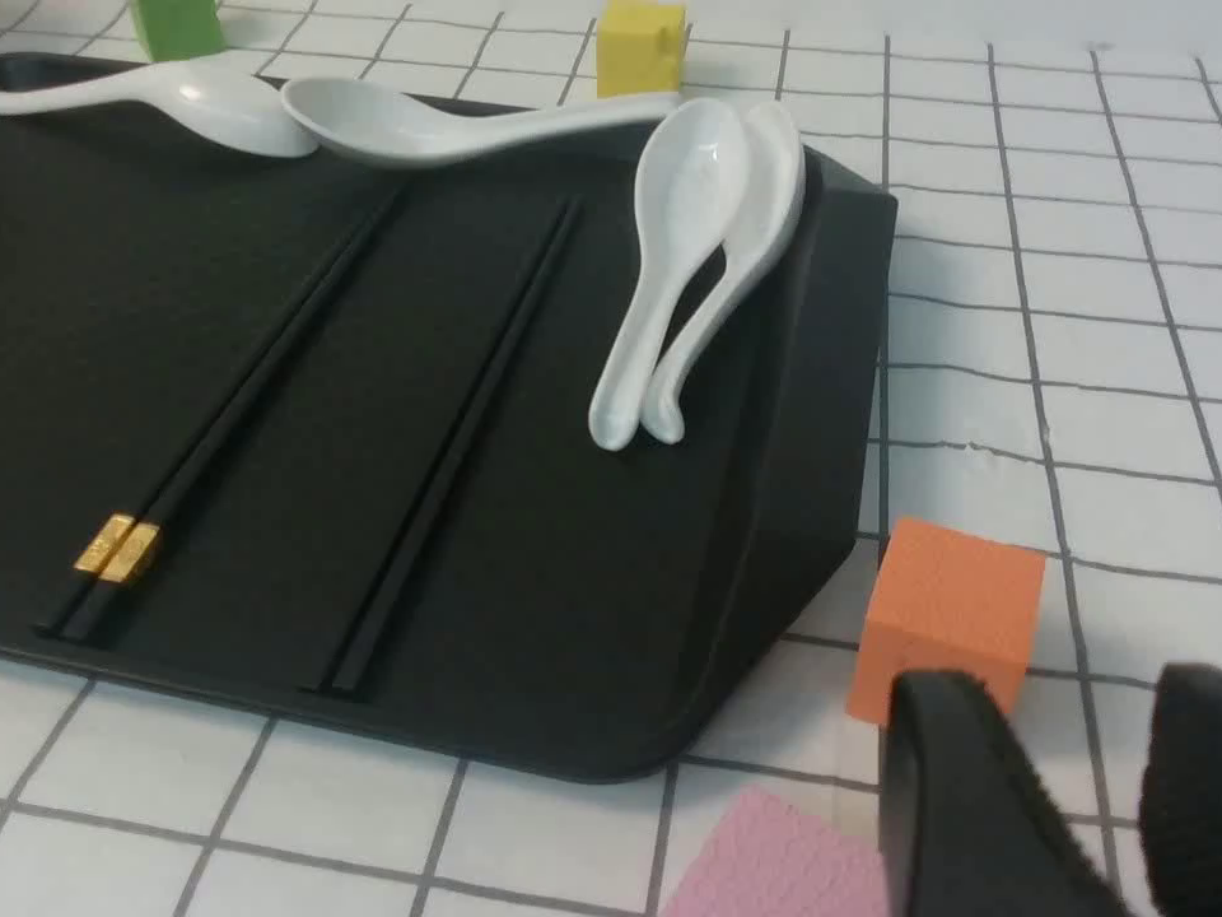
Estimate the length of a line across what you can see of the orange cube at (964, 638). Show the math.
Actual span ≈ 3.1 cm
Edges: (866, 614), (1030, 655)
Span in the image = √((1030 − 866)² + (655 − 614)²) = 169 px
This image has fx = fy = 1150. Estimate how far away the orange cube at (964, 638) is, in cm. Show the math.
Distance = focal length × actual span / span in the image = 1150 × 3.1 / 169 = 21.1 cm
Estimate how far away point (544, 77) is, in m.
0.519
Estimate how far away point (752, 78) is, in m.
0.499
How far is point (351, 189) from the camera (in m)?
0.450
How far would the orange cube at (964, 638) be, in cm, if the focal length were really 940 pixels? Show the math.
Distance = focal length × actual span / span in the image = 940 × 3.1 / 169 = 17.2 cm
